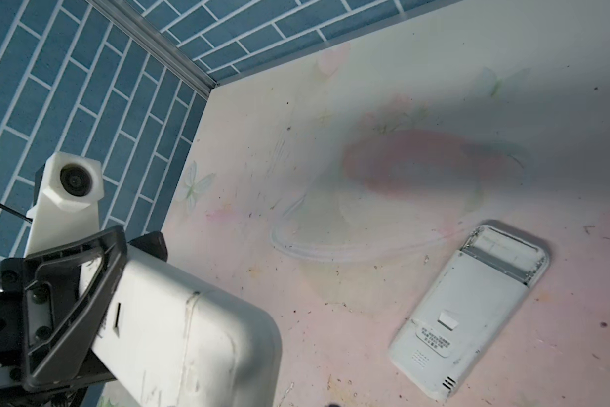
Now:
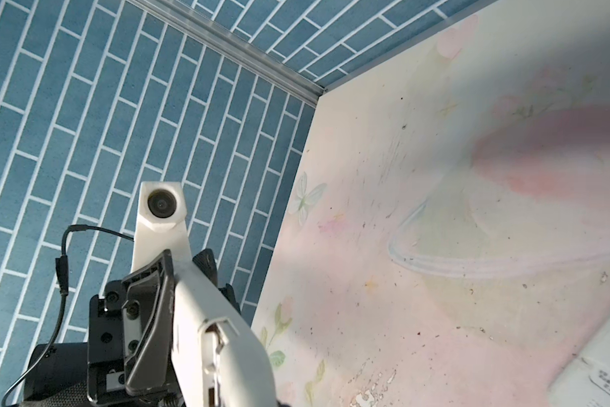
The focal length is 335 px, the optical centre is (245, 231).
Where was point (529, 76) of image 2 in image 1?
[384, 100]
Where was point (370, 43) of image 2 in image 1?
[262, 47]
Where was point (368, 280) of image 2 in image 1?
[252, 265]
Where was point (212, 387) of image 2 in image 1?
moved
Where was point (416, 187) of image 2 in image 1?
[296, 183]
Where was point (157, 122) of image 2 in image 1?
[25, 79]
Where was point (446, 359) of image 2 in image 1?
[315, 331]
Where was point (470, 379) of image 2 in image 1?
[333, 346]
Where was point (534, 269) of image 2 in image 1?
[382, 254]
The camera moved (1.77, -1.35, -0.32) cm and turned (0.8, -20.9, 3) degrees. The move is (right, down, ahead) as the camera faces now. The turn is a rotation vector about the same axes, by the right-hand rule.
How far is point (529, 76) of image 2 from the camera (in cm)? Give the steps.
Same point in image 1: (384, 100)
Lens distortion: small, but non-square pixels can throw off triangulation
Depth ≈ 32.5 cm
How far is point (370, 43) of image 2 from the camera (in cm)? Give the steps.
Same point in image 1: (262, 47)
Lens distortion: small, but non-square pixels can throw off triangulation
Depth ≈ 58.1 cm
